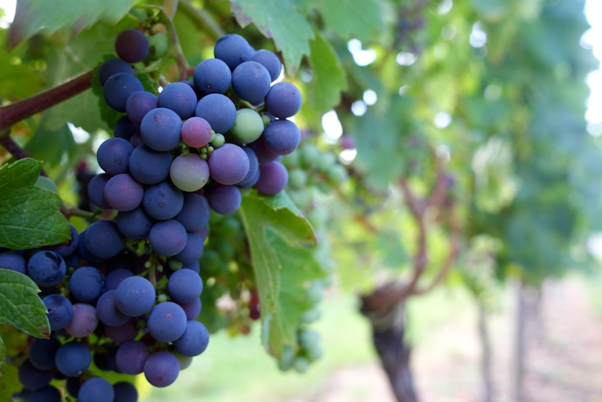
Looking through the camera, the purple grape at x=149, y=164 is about 255mm away.
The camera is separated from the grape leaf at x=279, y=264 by 310mm.
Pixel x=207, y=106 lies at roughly 256mm from the camera.
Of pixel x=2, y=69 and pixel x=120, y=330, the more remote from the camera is pixel x=2, y=69.
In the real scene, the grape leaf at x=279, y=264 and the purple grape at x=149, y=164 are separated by 79mm, point to point.
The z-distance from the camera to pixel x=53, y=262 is 263mm.
